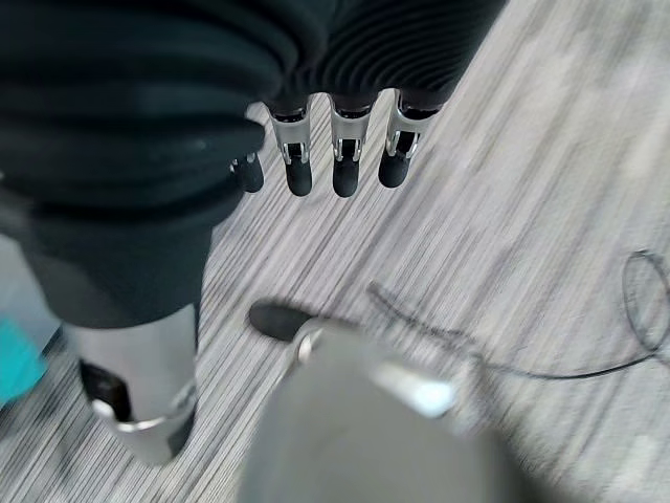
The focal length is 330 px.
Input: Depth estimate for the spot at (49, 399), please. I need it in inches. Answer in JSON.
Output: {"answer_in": 19.9}
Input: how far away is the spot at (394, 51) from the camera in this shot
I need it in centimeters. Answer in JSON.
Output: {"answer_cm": 6.8}
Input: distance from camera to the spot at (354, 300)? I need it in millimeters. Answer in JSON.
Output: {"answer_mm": 502}
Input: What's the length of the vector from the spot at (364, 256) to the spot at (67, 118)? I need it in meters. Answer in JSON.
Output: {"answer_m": 0.482}
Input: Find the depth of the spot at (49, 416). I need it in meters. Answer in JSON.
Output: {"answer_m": 0.503}
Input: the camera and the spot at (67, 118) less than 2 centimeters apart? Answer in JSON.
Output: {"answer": false}
